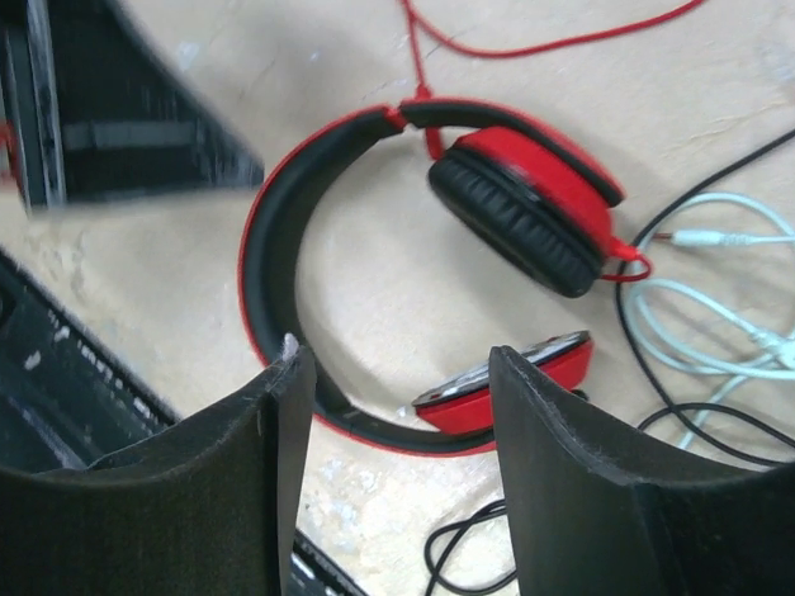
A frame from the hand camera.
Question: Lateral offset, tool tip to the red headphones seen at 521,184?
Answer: 4.6 centimeters to the right

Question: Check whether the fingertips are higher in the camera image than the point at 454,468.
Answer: yes

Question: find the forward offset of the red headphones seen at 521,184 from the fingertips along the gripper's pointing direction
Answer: 8.9 centimeters

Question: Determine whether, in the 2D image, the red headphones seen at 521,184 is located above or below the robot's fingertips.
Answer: above

